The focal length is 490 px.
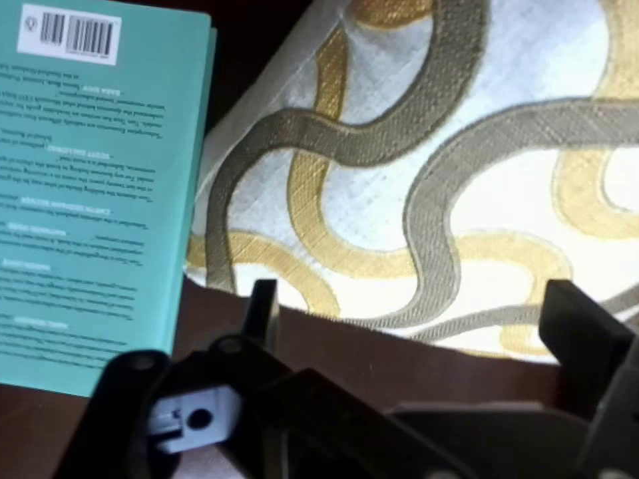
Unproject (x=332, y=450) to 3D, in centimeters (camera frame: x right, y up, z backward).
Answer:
(0.2, -3.4, -7.9)

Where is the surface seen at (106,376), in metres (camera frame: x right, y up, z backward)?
(-0.045, -0.029, -0.102)

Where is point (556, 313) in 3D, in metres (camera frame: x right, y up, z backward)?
(0.072, -0.022, -0.149)

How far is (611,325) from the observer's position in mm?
127

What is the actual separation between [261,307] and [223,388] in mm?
32

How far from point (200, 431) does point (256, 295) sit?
0.134 ft

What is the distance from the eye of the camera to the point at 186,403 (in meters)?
0.11

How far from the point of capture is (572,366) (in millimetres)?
141

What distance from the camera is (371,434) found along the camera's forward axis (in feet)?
0.26

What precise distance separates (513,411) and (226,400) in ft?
0.20

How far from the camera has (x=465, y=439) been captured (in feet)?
0.29

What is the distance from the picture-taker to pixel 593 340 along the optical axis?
131 millimetres

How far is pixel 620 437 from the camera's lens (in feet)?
0.26

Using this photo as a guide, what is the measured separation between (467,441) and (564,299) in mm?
77

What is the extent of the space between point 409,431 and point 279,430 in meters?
0.03

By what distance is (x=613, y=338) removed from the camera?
0.12 m

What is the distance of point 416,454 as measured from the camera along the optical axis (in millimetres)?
74
